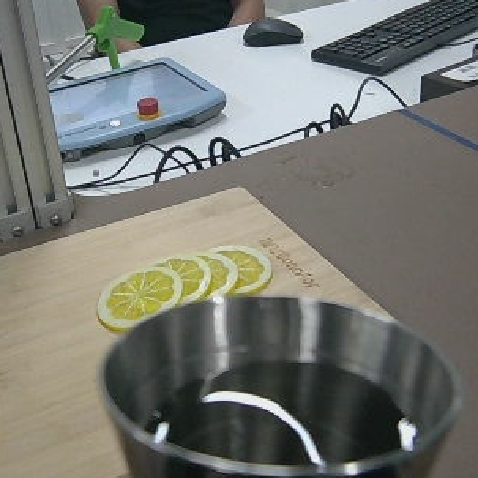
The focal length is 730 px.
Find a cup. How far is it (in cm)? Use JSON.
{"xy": [283, 425], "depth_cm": 12.5}
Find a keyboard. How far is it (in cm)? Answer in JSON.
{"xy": [395, 41], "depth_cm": 122.2}
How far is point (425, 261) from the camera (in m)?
0.537
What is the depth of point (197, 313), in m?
0.130
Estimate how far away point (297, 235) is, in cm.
54.8
